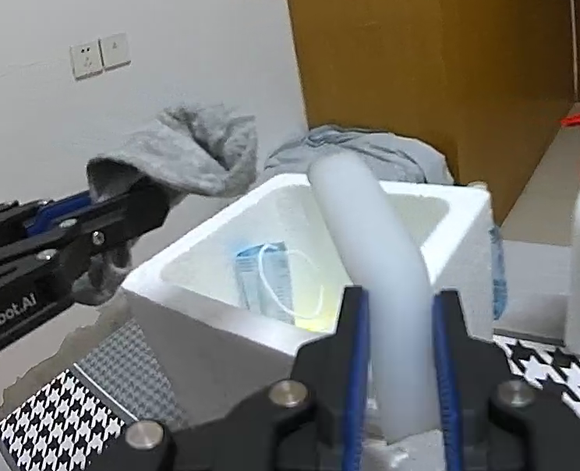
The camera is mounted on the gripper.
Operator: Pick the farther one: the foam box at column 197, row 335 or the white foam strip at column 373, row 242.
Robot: foam box
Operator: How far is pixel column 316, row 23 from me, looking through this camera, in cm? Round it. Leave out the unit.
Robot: 154
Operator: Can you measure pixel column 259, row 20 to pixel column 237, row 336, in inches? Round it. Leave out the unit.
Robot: 58
